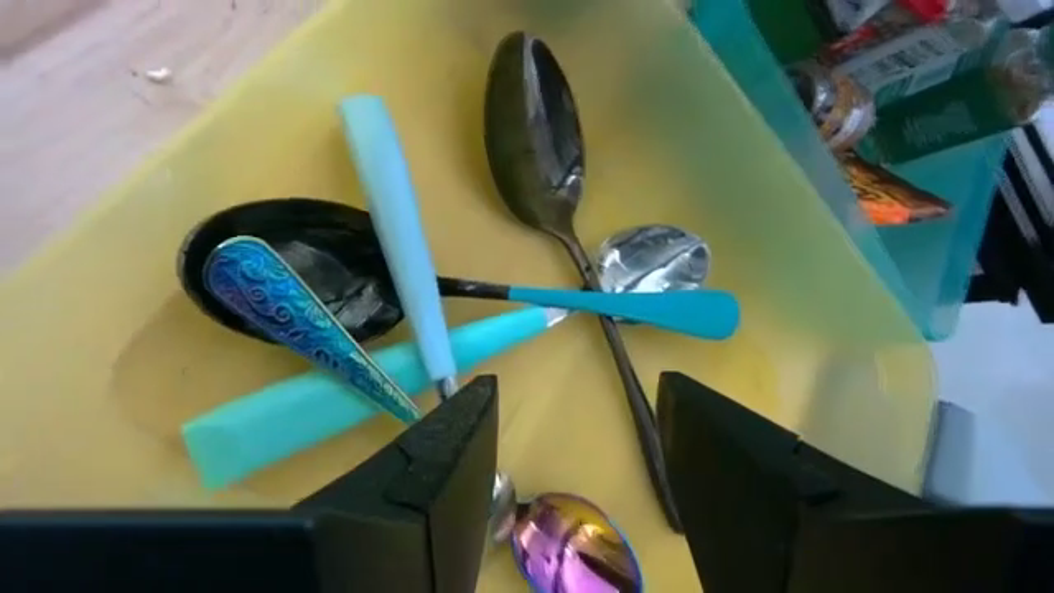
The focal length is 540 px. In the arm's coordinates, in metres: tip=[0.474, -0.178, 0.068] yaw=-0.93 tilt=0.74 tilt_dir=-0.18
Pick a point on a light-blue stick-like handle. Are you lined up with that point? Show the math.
Light-blue stick-like handle: at (371, 134)
Spot straight below the gripper: (427, 385)
Error right in the image ≈ -0.028 m
Error up in the image ≈ 0.072 m
Image right, in the arm's axes = (cos(yaw), sin(yaw)) = (cos(-0.93), sin(-0.93)) = (0.598, -0.802)
Image up, in the arm's axes = (-sin(yaw), cos(yaw)) = (0.802, 0.598)
Move = error right · image right + error up · image up = -0.028 · (0.598, -0.802) + 0.072 · (0.802, 0.598) = (0.041, 0.066) m
Target = tip + move = (0.474, -0.178) + (0.041, 0.066) = (0.515, -0.112) m
Distance to move = √(0.041² + 0.066²) = 0.078 m
Lined up (within 0.02 m)? 0.078 ≥ 0.02, so no
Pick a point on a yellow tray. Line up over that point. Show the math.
Yellow tray: at (119, 363)
Spot straight below the gripper: (427, 385)
Error right in the image ≈ -0.082 m
Error up in the image ≈ 0.007 m
Image right, in the arm's axes = (cos(yaw), sin(yaw)) = (cos(-0.93), sin(-0.93)) = (0.598, -0.802)
Image up, in the arm's axes = (-sin(yaw), cos(yaw)) = (0.802, 0.598)
Move = error right · image right + error up · image up = -0.082 · (0.598, -0.802) + 0.007 · (0.802, 0.598) = (-0.043, 0.070) m
Target = tip + move = (0.474, -0.178) + (-0.043, 0.070) = (0.431, -0.108) m
Distance to move = √((-0.043)² + 0.070²) = 0.082 m
Lined up before the move (within 0.02 m)? 0.082 ≥ 0.02, so no
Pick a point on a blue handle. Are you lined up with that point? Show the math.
Blue handle: at (254, 282)
Spot straight below the gripper: (427, 385)
Error right in the image ≈ -0.055 m
Error up in the image ≈ 0.026 m
Image right, in the arm's axes = (cos(yaw), sin(yaw)) = (cos(-0.93), sin(-0.93)) = (0.598, -0.802)
Image up, in the arm's axes = (-sin(yaw), cos(yaw)) = (0.802, 0.598)
Move = error right · image right + error up · image up = -0.055 · (0.598, -0.802) + 0.026 · (0.802, 0.598) = (-0.012, 0.060) m
Target = tip + move = (0.474, -0.178) + (-0.012, 0.060) = (0.462, -0.118) m
Distance to move = √((-0.012)² + 0.060²) = 0.061 m
Lined up (within 0.02 m)? 0.061 ≥ 0.02, so no
